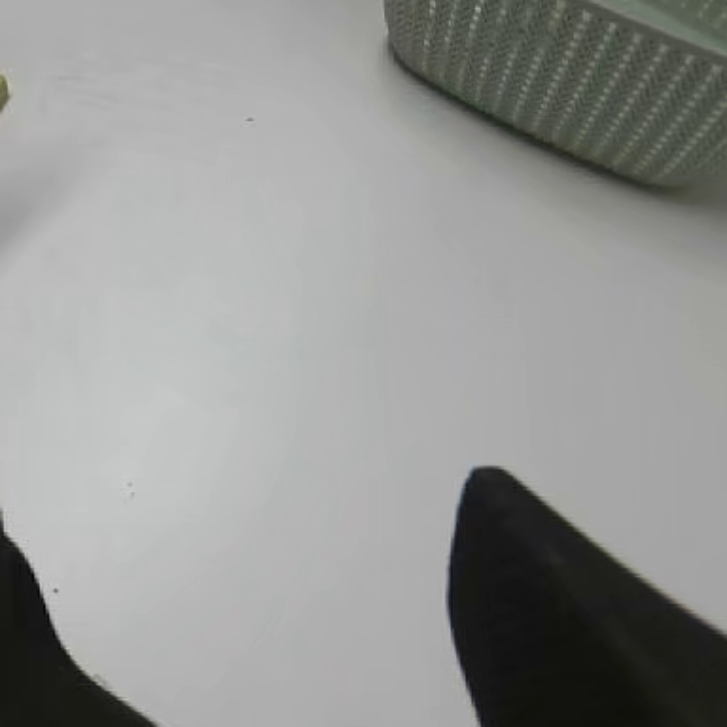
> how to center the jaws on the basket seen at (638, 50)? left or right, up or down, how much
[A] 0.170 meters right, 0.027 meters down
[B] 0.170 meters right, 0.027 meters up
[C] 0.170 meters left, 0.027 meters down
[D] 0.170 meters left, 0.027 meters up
[B]
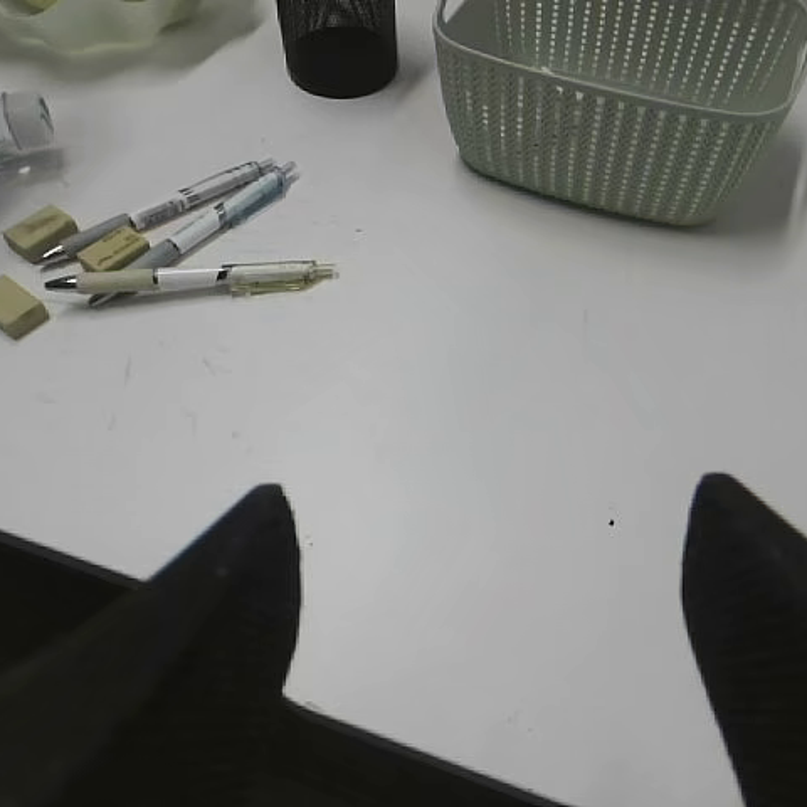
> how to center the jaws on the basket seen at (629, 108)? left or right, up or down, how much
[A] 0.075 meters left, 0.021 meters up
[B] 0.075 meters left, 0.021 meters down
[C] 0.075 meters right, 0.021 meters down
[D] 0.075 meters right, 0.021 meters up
[D]
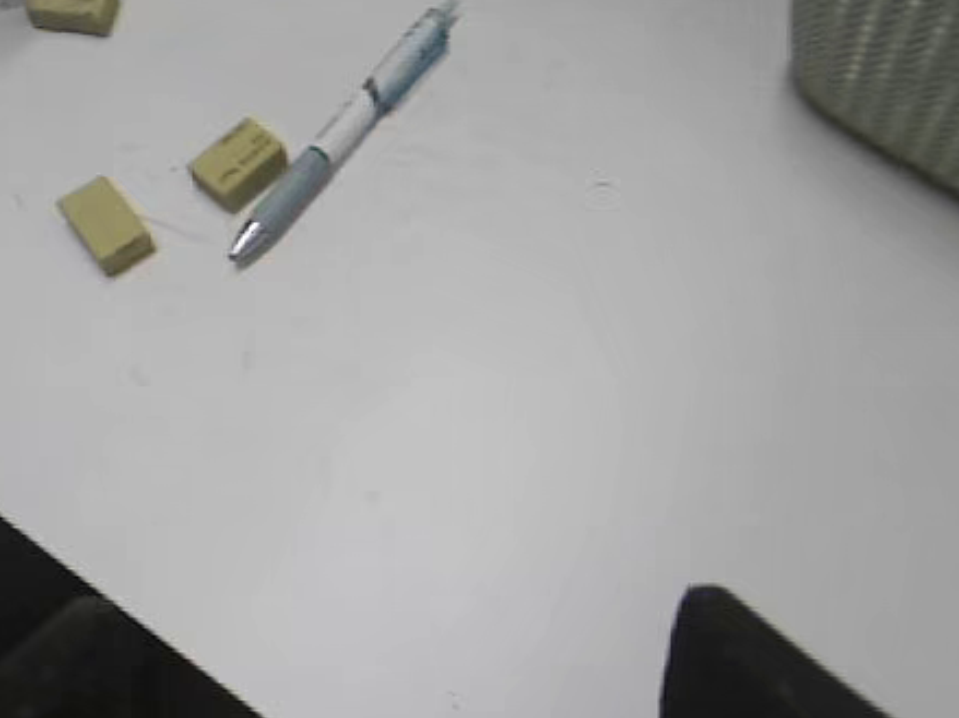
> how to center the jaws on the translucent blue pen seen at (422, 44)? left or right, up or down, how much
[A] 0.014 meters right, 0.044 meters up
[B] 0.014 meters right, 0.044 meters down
[A]
